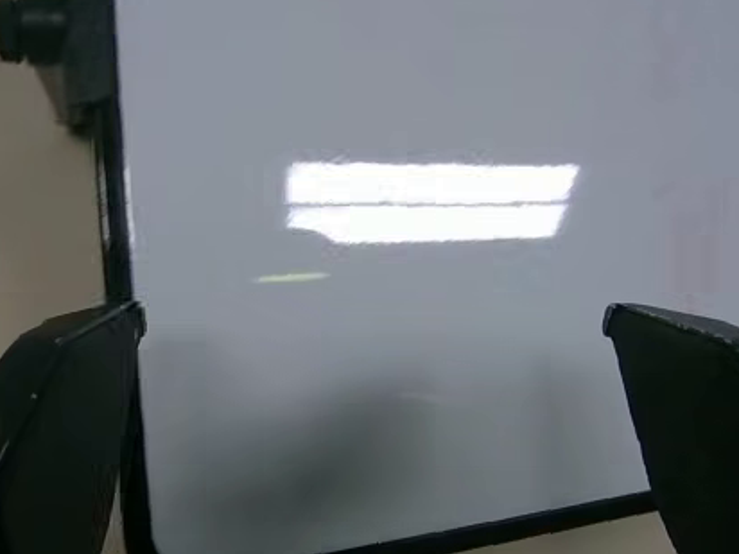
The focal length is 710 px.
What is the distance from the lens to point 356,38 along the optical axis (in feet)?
0.423

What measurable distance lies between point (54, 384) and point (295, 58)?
0.077 meters

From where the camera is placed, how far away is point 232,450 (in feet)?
0.377

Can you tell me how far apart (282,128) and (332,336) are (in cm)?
3.7

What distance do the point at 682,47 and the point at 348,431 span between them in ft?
0.348

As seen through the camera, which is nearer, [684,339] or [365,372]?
[684,339]

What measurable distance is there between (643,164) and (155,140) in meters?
0.095

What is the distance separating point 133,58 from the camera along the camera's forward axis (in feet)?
0.378

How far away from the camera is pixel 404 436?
0.125 metres

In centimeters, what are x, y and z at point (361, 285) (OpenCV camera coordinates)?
(-0.2, 0.2, 12.5)

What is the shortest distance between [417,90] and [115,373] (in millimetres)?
76

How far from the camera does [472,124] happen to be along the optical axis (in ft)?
0.442

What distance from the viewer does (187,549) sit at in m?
0.110

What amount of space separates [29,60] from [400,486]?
0.095 meters

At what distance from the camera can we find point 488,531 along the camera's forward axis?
0.128 meters

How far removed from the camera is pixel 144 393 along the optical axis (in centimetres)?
11.0

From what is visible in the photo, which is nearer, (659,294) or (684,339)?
(684,339)

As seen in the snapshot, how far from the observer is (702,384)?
3.29 inches

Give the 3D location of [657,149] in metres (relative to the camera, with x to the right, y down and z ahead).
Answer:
(0.058, -0.026, 0.147)

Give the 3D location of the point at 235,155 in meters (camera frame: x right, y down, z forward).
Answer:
(-0.023, -0.021, 0.120)
